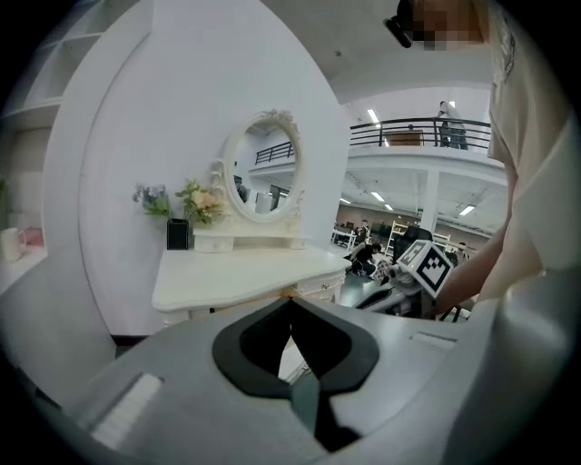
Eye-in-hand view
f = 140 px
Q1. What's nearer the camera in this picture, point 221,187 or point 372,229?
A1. Point 221,187.

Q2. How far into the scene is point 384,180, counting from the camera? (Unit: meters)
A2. ~3.49 m.

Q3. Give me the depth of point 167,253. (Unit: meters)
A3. ~0.46 m.

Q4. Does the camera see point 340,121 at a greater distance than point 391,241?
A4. Nope.

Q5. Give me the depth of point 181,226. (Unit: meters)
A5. ~0.51 m.

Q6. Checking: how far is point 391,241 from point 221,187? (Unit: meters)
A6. ~6.29 m.

